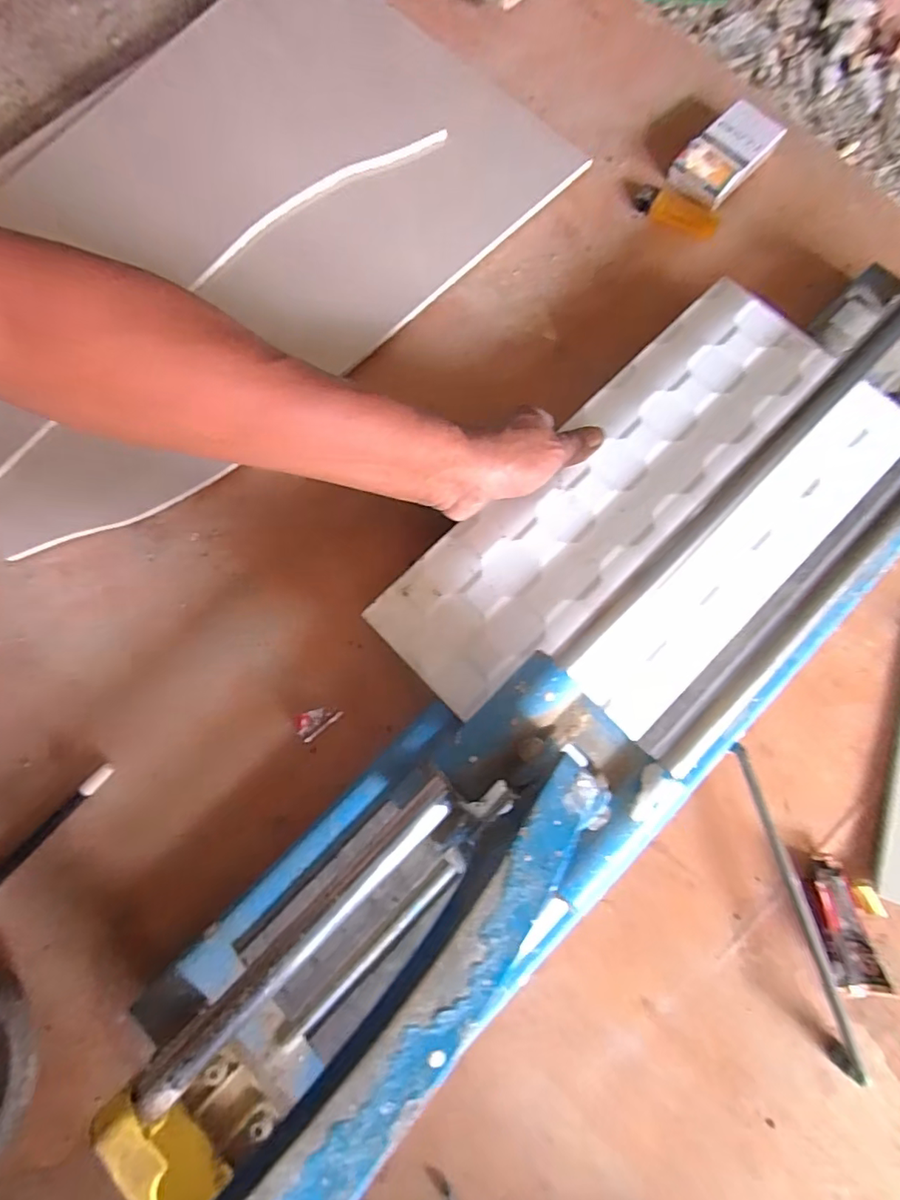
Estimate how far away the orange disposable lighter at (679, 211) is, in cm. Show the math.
Endpoints: (632, 191), (715, 230)
Actual span ≈ 8.1 cm
Span in the image = √((715 - 632)² + (230 - 191)²) = 92 px
Focal length ≈ 530 px
Depth = focal length · actual span / span in the image = 530 · 8.1 / 92 = 46.7 cm
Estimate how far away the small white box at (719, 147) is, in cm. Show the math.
Endpoints: (763, 112), (683, 193)
Actual span ≈ 10.0 cm
Span in the image = √((763 - 683)² + (193 - 112)²) = 114 px
Depth = focal length · actual span / span in the image = 530 · 10.0 / 114 = 46.5 cm
